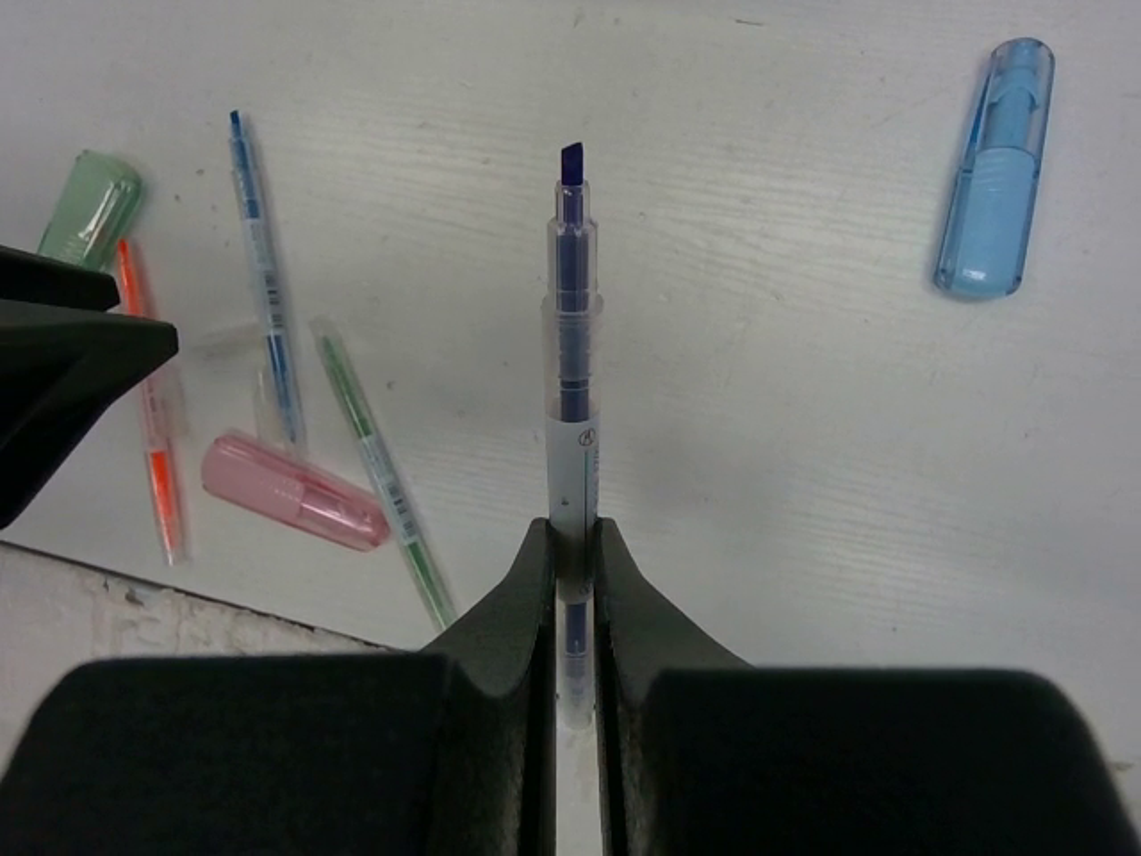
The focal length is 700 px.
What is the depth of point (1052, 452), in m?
0.253
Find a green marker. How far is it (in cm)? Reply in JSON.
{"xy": [334, 357], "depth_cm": 29.1}
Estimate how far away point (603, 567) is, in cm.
11.5
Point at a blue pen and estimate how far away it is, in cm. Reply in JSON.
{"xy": [246, 182], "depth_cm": 28.6}
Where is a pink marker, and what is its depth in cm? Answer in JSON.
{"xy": [246, 473], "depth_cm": 29.6}
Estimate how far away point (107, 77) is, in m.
0.296
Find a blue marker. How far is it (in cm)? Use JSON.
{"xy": [995, 182], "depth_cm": 23.4}
